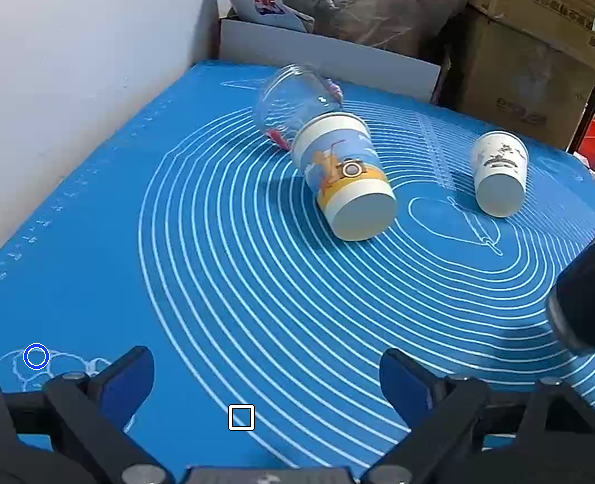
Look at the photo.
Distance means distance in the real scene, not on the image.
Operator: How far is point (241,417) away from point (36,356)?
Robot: about 0.118 metres
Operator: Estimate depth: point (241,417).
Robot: about 0.193 metres
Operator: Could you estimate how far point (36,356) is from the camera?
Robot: about 0.192 metres
